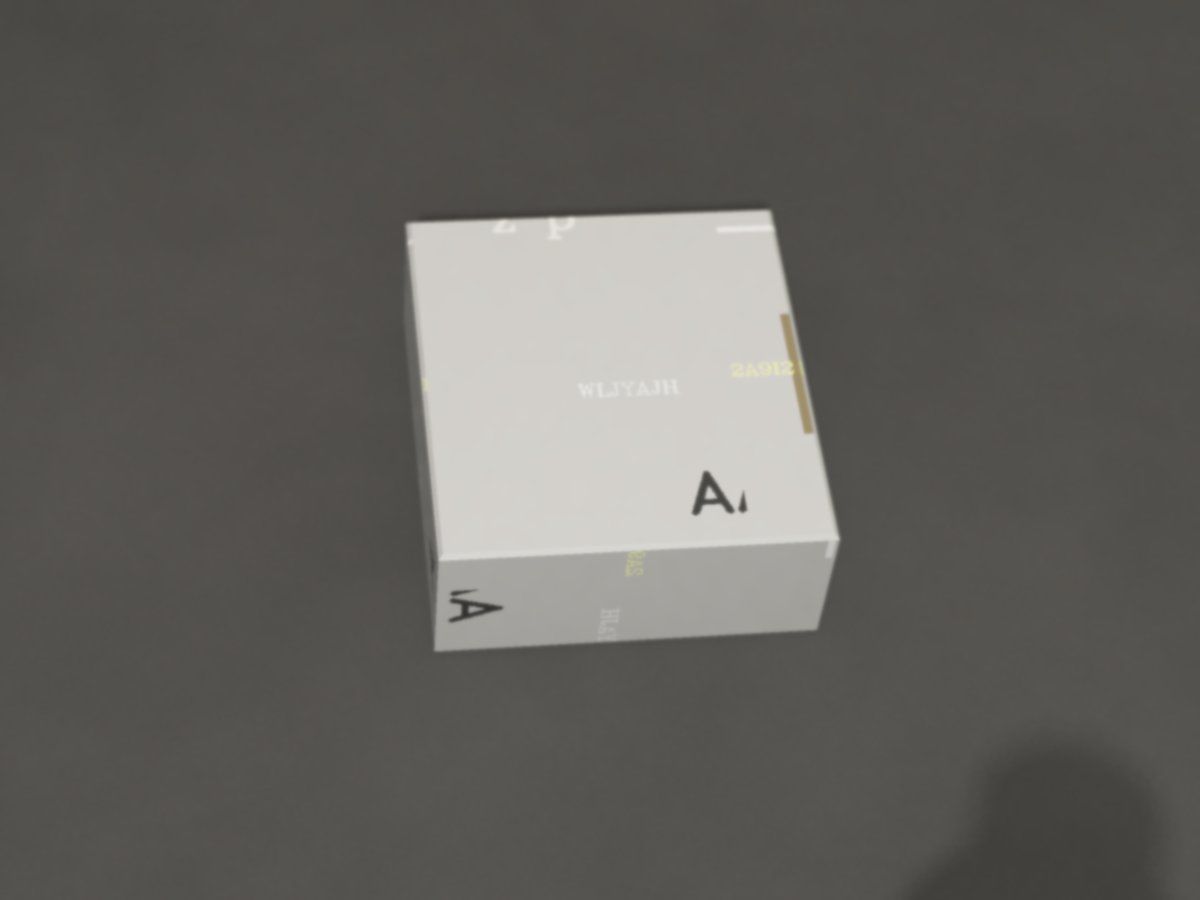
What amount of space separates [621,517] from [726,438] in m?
0.026

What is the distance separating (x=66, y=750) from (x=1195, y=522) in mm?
214

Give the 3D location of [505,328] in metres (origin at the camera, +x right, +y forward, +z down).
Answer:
(-0.017, 0.476, -0.022)

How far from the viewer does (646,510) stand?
0.453 metres

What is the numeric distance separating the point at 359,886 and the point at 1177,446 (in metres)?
0.184

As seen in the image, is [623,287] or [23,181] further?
[23,181]

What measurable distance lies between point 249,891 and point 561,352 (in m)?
0.111

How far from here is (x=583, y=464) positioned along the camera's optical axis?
45.8cm

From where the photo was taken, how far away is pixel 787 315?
1.584 feet

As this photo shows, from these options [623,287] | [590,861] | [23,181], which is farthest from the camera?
[23,181]

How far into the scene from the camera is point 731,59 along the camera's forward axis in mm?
566

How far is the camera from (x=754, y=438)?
0.465 metres

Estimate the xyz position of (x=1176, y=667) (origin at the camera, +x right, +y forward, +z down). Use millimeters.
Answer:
(105, 477, 40)

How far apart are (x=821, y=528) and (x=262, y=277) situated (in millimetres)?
133

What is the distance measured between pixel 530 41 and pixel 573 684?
0.164 meters

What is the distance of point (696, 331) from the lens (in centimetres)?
47.9

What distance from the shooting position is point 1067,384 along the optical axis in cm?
51.7

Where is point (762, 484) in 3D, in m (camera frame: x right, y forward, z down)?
(0.029, 0.458, 0.006)

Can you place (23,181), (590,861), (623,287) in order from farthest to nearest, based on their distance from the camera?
(23,181)
(623,287)
(590,861)

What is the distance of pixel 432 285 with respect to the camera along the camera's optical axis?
18.93 inches

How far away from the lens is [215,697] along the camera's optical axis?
458 millimetres
